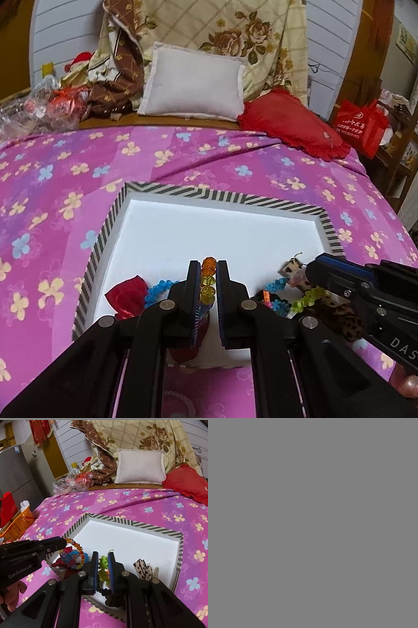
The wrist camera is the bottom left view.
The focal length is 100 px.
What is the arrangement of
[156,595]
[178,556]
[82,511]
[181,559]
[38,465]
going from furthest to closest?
[38,465] → [82,511] → [178,556] → [181,559] → [156,595]

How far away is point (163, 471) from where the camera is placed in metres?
0.56

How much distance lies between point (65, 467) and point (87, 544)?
1.23 m

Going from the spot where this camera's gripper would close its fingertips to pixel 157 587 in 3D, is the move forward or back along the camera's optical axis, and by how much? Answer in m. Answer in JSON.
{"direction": "back", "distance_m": 0.075}

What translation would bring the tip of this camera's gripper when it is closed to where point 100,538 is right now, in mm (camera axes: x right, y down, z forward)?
(-10, 1, 167)

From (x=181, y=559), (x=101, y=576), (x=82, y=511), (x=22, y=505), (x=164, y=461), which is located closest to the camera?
(x=101, y=576)

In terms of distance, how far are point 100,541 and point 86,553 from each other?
54mm

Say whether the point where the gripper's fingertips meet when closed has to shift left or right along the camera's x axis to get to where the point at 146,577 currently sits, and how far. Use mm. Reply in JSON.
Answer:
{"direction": "right", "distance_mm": 84}

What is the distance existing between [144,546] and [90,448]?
3.534 ft

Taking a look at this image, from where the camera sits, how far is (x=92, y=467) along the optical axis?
798 millimetres

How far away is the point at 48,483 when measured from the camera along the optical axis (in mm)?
1413

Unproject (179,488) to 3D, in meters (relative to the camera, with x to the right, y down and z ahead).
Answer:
(0.407, -0.197, 0.386)

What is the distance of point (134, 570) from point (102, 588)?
0.08 meters

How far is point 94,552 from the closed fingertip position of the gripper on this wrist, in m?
0.02

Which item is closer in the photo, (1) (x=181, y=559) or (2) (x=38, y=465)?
(1) (x=181, y=559)

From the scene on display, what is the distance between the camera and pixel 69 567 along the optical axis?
217 millimetres

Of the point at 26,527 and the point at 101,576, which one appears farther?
the point at 26,527

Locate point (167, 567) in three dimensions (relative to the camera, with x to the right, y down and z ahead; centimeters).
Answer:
(14.5, 9.6, 17.2)

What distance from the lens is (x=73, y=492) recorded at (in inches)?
30.09

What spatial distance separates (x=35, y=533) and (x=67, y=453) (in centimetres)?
106.4

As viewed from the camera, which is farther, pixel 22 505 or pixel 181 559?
pixel 22 505

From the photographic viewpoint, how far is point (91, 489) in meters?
0.79

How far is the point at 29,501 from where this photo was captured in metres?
1.07

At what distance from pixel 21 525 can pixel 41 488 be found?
141.0cm

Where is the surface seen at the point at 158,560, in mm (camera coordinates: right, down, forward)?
(129, 83, 193)

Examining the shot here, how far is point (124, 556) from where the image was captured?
0.750ft
